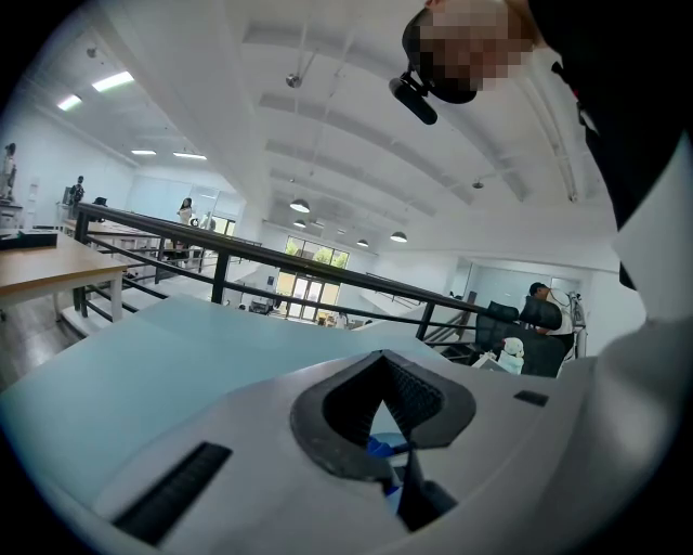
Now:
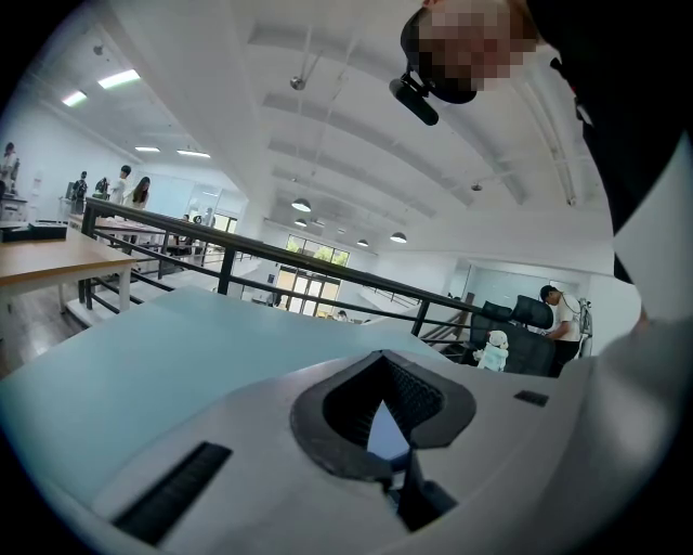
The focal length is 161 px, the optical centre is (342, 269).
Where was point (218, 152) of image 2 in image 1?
[214, 153]
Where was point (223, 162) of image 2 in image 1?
[220, 163]
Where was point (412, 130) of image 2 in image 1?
[410, 129]
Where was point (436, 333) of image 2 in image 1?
[439, 334]
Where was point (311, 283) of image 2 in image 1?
[311, 284]
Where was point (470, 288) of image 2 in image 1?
[472, 287]
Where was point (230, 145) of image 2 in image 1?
[226, 146]
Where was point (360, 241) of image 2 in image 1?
[359, 241]
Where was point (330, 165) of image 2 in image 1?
[329, 165]
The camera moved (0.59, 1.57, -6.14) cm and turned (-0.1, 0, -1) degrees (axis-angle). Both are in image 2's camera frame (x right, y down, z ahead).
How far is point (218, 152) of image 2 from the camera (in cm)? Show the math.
Match in image 1: (214, 153)
Lens distortion: too large to triangulate
Estimated depth ≈ 213.7 cm
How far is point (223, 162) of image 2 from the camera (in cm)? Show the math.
Match in image 1: (220, 163)
Lens distortion: too large to triangulate
Estimated depth ≈ 244.7 cm
